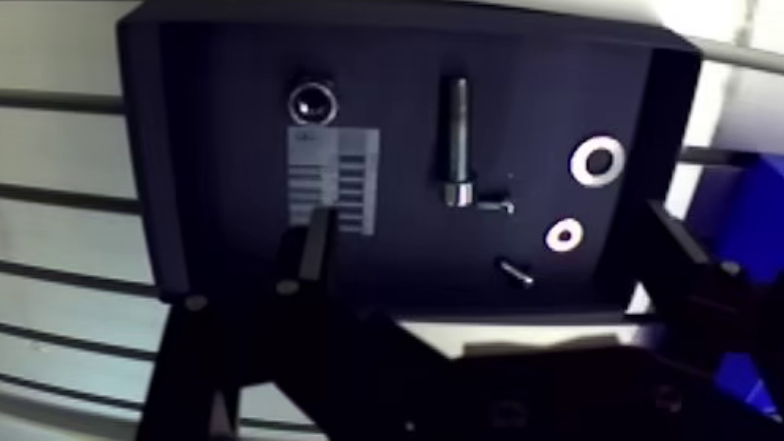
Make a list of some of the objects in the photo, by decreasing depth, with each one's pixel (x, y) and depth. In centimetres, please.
1. silver metal washer: [566, 234], 26.2 cm
2. silver metal washer: [577, 163], 24.2 cm
3. silver metal bolt: [459, 187], 23.3 cm

